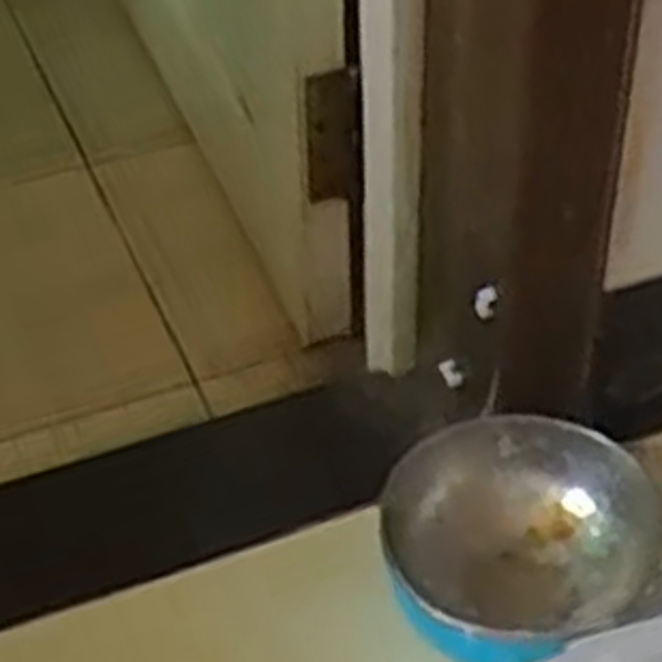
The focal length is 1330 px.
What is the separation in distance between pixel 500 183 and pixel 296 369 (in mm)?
246

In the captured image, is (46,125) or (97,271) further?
(46,125)

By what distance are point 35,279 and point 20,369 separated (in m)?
0.074

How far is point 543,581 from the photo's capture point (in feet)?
2.376

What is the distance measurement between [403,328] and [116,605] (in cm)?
26.0

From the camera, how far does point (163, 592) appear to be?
0.744 meters

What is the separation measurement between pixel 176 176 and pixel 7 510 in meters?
0.387

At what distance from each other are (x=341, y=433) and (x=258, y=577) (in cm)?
13.4

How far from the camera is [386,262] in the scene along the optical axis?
83.8 centimetres

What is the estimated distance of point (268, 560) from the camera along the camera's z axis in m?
0.759

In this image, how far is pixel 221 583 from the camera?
0.748 m

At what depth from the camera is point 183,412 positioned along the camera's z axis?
34.85 inches

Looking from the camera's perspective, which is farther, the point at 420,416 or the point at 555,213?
the point at 420,416

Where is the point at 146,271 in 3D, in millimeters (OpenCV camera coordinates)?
(-142, -46, 1029)

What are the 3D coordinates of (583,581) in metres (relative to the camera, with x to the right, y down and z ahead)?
(0.136, 0.134, 0.716)

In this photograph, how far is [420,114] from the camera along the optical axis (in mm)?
768

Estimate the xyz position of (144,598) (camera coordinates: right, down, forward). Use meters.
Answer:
(-0.103, 0.148, 0.740)

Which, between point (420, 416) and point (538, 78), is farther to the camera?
point (420, 416)

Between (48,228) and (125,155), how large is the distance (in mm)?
120

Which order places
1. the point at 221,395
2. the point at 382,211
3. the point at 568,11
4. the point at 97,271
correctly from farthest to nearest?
the point at 97,271, the point at 221,395, the point at 382,211, the point at 568,11

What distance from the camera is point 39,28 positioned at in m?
1.508

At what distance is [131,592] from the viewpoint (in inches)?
29.28

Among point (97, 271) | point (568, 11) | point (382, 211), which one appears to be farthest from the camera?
point (97, 271)
